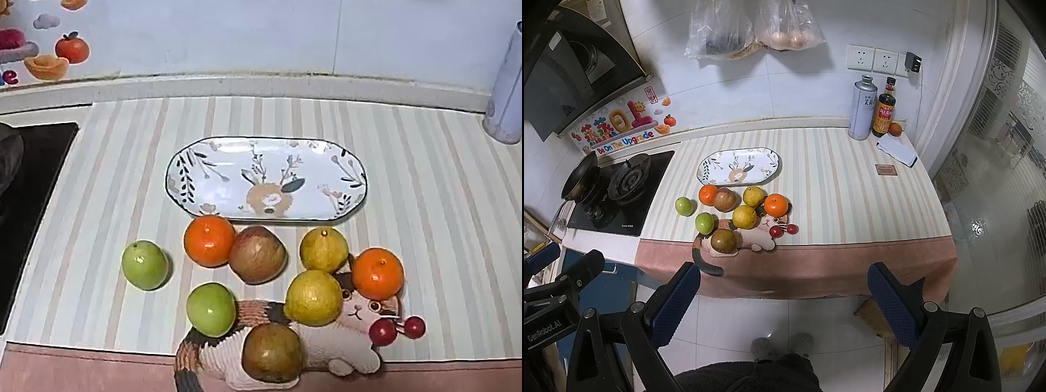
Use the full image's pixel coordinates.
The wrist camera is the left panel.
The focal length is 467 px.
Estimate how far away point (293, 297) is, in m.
0.502
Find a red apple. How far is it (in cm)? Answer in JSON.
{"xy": [259, 253], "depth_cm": 52.1}
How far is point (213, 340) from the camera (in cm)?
52.7
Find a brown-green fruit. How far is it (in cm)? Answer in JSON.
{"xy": [272, 352], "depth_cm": 45.2}
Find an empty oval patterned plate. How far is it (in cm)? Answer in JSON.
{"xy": [266, 178], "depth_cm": 65.4}
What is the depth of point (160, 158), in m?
0.697
